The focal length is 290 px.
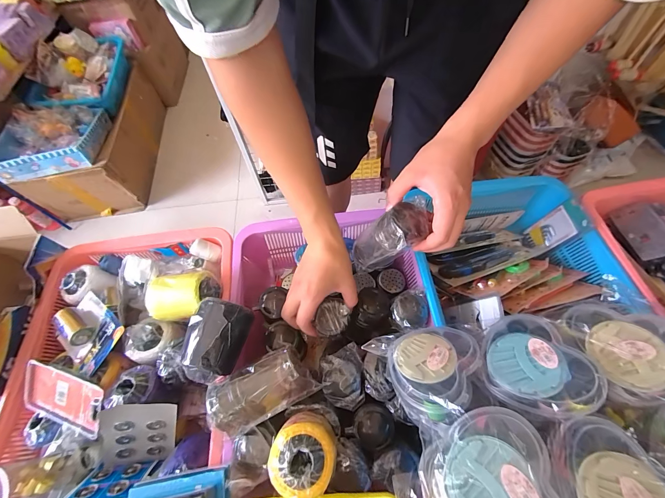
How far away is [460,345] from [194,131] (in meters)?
1.557

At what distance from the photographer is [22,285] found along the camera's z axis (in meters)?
0.547

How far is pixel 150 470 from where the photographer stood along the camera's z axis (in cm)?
41.4

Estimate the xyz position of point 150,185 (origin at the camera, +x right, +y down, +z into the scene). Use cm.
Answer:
(-81.6, -28.7, 129.8)

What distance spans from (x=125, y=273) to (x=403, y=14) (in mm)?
561

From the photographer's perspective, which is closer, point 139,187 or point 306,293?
point 306,293

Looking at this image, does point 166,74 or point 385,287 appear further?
point 166,74

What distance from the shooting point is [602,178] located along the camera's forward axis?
46.85 inches

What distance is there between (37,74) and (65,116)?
21.6 centimetres

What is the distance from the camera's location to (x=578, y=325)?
30.0 cm

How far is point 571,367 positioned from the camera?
27.6cm

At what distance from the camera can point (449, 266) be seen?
1.749 ft

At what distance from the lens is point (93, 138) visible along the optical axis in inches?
41.71

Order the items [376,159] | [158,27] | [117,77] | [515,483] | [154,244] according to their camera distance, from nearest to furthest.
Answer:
[515,483], [154,244], [376,159], [117,77], [158,27]

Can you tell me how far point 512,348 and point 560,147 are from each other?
3.176 feet

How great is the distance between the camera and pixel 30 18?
111.4 centimetres

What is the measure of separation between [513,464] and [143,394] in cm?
42.8

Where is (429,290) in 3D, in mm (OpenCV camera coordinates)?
(150, 65, 449)

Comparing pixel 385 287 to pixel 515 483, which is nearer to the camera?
pixel 515 483

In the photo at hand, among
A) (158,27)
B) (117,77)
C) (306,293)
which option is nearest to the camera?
(306,293)

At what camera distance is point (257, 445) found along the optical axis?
359mm

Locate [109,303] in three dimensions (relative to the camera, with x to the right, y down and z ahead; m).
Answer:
(-0.368, 0.089, 0.476)

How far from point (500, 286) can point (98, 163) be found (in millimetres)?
1319
